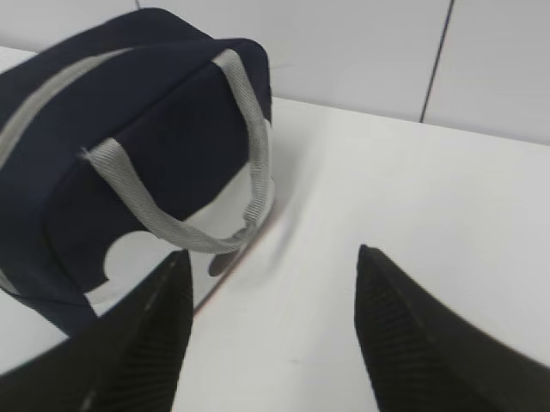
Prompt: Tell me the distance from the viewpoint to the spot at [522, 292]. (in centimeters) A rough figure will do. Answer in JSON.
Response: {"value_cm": 37}

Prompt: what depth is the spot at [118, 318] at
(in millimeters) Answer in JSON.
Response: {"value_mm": 83}

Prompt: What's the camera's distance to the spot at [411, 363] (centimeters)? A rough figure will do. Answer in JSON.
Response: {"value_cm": 8}

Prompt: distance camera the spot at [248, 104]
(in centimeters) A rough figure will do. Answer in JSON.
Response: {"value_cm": 31}

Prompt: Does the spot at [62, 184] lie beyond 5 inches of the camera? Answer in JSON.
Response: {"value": true}

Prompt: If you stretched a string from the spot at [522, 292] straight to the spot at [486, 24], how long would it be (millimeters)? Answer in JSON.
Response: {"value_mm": 265}

